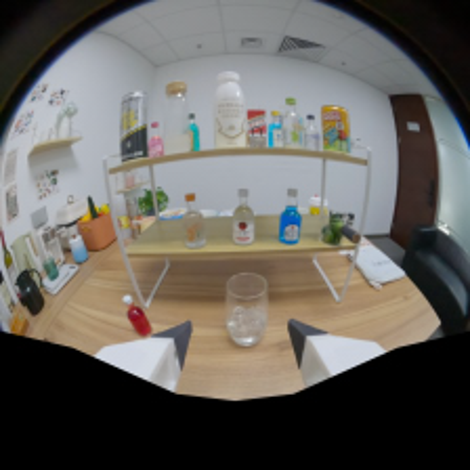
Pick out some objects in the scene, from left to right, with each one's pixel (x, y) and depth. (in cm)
orange leather basket: [97, 233], 63.8 cm
black beverage can: [133, 129], 24.0 cm
small red bottle: [137, 317], 29.0 cm
two-tier shelf rack: [164, 238], 38.1 cm
glass bottle with cork: [177, 137], 25.8 cm
clear liquor bottle: [191, 221], 30.7 cm
white bottle: [229, 124], 24.5 cm
clear liquor bottle: [242, 217], 31.1 cm
clear drinking glass: [246, 292], 31.2 cm
blue liquor bottle: [290, 223], 31.2 cm
clear liquor bottle: [292, 129], 24.4 cm
white bottle: [311, 135], 33.4 cm
yellow beverage can: [334, 120], 22.7 cm

